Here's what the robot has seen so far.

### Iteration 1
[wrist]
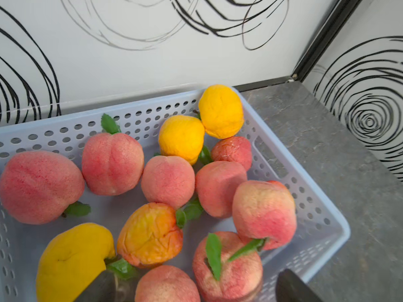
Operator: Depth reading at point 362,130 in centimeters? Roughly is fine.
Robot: about 59 centimeters
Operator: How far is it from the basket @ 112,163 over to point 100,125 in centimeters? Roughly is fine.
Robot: about 5 centimeters

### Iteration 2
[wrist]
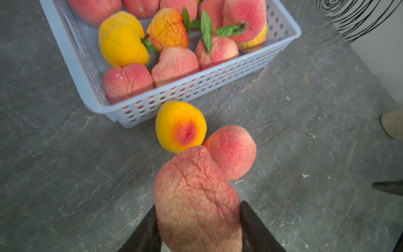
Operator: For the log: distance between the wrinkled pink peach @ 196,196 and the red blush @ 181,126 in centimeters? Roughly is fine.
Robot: about 10 centimeters

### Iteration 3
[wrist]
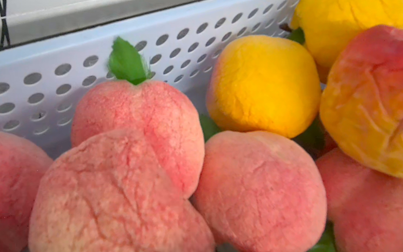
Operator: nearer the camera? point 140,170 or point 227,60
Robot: point 140,170
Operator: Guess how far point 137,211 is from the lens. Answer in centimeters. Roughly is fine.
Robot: about 8 centimeters

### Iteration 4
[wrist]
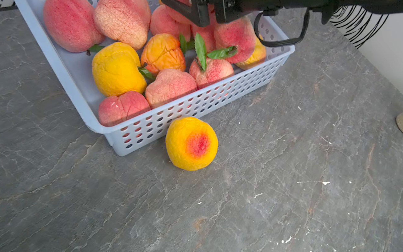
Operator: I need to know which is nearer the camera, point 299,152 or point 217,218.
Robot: point 217,218
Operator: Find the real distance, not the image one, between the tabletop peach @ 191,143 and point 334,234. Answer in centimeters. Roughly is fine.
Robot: about 27 centimeters
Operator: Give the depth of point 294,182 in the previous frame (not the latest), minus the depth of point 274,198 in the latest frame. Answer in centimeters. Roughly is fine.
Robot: -16 centimeters
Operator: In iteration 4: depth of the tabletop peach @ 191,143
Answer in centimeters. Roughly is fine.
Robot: about 26 centimeters
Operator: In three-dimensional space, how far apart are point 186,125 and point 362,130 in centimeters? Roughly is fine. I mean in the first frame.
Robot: about 52 centimeters
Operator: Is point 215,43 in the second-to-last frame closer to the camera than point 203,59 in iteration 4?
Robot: yep
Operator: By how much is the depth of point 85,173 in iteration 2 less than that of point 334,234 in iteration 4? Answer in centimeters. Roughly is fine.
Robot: 10 centimeters
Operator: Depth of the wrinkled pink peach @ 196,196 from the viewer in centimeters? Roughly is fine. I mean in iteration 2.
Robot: about 8 centimeters
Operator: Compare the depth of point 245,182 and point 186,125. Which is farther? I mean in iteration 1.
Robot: point 186,125
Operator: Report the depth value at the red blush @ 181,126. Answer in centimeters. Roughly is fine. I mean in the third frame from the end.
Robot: about 17 centimeters
